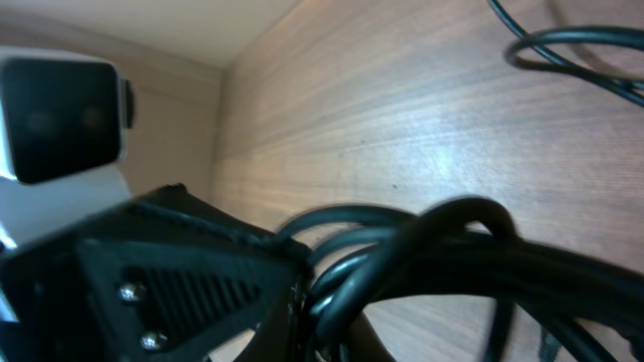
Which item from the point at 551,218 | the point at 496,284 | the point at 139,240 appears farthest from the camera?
the point at 551,218

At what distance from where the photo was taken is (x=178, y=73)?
0.91 metres

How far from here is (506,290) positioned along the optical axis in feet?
0.26

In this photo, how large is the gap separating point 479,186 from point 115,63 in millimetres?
919

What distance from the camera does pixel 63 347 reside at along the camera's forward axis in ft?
0.37

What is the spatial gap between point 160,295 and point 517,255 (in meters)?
0.11

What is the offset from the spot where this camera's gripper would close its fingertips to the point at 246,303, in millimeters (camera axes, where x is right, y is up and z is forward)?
(-24, -7, 15)

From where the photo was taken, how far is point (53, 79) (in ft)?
0.37

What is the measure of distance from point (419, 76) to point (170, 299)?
1.043ft

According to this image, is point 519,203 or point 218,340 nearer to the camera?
point 218,340

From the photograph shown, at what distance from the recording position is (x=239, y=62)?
84.2 centimetres

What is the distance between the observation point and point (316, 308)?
3.04 inches

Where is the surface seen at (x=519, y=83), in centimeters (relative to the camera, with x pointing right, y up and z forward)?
(16.0, 7.7, 25.8)

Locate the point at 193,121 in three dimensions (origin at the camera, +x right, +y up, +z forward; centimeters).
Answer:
(-36.1, 17.0, 94.0)

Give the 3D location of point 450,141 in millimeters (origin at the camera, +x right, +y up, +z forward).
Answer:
(124, 36, 306)

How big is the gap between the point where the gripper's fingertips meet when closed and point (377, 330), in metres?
0.30

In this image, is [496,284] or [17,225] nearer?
[496,284]

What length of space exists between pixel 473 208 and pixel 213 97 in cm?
98.9

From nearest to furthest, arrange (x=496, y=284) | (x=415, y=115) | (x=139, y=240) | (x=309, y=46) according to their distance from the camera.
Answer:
(x=496, y=284)
(x=139, y=240)
(x=415, y=115)
(x=309, y=46)

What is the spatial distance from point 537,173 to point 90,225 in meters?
0.28

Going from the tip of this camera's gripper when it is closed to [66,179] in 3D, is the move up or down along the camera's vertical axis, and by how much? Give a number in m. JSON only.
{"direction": "up", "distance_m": 0.035}

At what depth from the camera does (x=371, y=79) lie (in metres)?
0.41

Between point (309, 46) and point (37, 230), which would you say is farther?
point (309, 46)

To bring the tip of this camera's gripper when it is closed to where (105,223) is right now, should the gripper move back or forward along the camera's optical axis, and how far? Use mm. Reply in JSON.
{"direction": "forward", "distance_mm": 24}

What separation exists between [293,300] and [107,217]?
87 millimetres

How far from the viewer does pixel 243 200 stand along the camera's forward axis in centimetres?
73.3

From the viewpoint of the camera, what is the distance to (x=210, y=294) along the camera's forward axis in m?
0.11
